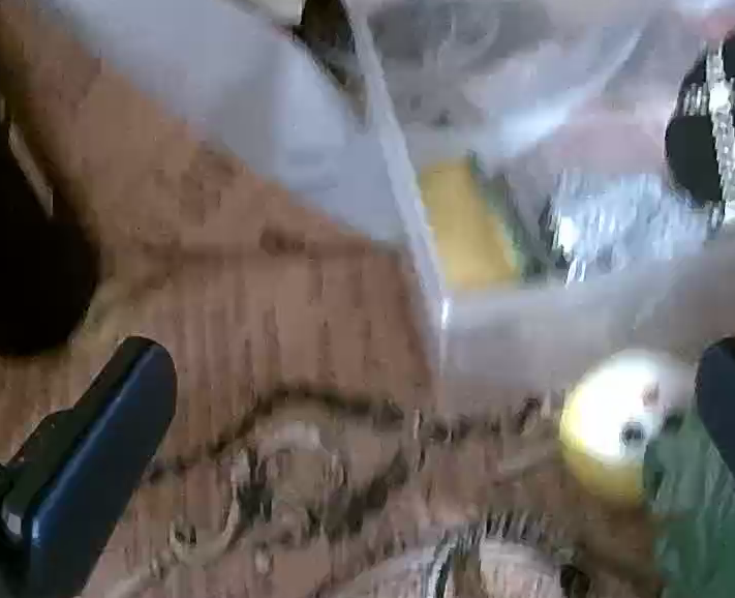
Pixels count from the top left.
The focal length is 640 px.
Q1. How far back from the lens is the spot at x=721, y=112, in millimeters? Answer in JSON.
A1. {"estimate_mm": 214}

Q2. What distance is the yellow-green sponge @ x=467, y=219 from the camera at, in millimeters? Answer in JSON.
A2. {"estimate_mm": 217}

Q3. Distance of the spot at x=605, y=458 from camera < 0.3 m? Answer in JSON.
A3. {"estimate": true}

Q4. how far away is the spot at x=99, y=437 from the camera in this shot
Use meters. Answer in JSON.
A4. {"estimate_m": 0.087}

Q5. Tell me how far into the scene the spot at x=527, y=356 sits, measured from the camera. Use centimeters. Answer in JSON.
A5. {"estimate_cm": 19.2}

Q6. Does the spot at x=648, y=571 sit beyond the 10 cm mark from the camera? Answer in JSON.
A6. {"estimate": true}

